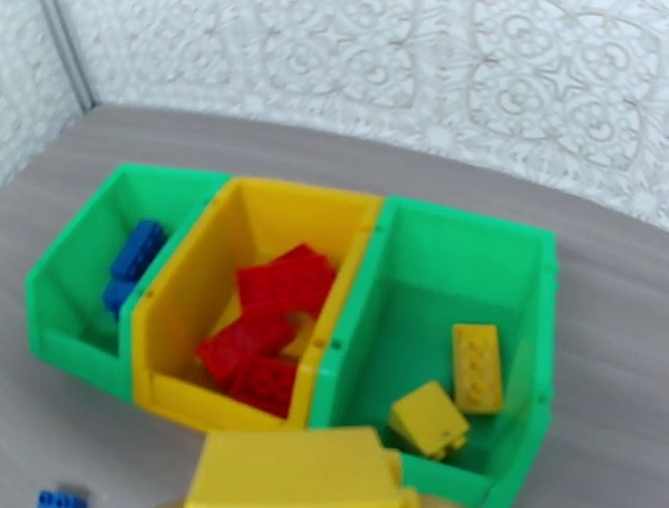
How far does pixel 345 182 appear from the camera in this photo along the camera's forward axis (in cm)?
46.3

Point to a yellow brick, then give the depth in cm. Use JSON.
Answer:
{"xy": [296, 496], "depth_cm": 7.1}

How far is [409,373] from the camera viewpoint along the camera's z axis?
31.0 cm

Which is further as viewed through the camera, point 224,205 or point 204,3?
point 204,3

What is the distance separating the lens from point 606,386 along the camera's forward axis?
29.0 centimetres

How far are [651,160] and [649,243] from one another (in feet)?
0.281

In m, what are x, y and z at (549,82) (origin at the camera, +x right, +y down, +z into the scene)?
(0.209, -0.169, 0.393)

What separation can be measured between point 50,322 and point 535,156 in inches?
19.30

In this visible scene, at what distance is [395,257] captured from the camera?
33.6 centimetres

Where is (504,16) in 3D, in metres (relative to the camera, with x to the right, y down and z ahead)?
(0.160, -0.225, 0.369)

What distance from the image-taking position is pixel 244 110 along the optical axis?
604 millimetres

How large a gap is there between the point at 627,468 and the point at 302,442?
0.281m

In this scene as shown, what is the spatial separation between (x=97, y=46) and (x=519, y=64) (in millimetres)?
624

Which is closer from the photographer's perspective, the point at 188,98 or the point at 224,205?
the point at 224,205

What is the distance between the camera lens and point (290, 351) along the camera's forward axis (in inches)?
12.94

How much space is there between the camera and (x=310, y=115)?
0.562 metres

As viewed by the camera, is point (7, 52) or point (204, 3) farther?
point (7, 52)

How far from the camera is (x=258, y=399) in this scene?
11.28 inches
